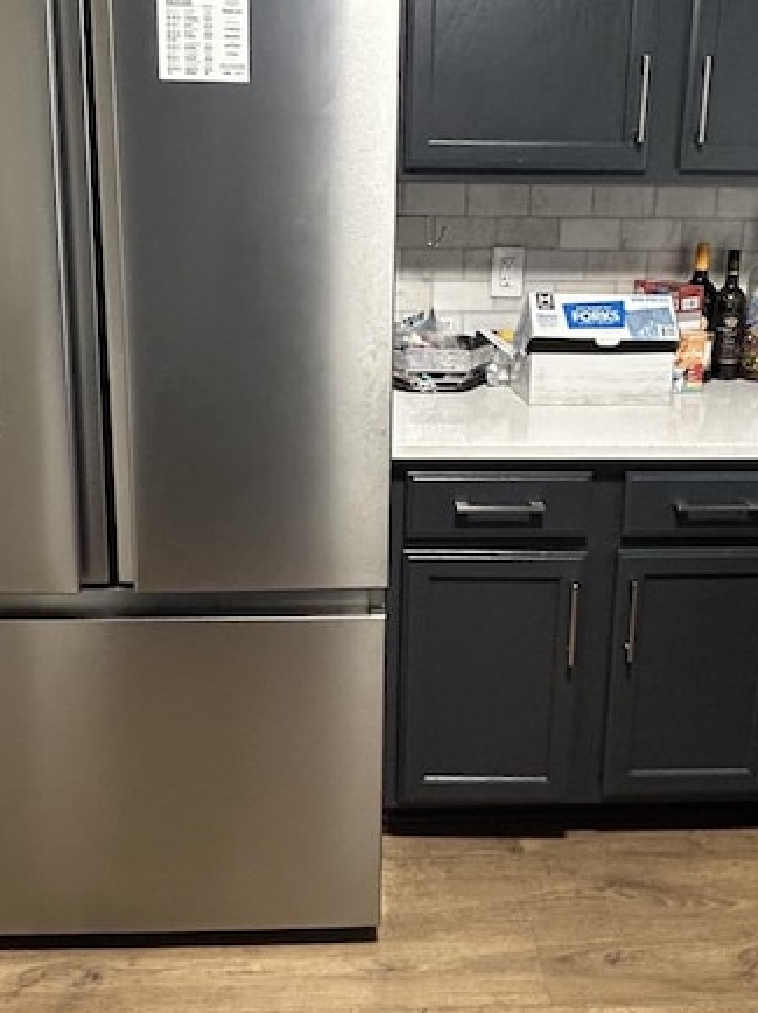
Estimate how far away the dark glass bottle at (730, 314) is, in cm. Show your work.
Opposite edges: (732, 248), (725, 380)
True size ≈ 32.0 cm
Size in pixels = √((732 − 725)² + (380 − 248)²) = 132 px
Focal length ≈ 1010 px
Depth = focal length × true size ÷ size in pixels = 1010 × 32.0 ÷ 132 = 244.8 cm
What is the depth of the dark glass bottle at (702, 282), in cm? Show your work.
Opposite edges: (698, 242), (711, 333)
True size ≈ 21.7 cm
Size in pixels = √((711 − 698)² + (333 − 242)²) = 92 px
Depth = focal length × true size ÷ size in pixels = 1010 × 21.7 ÷ 92 = 238.2 cm
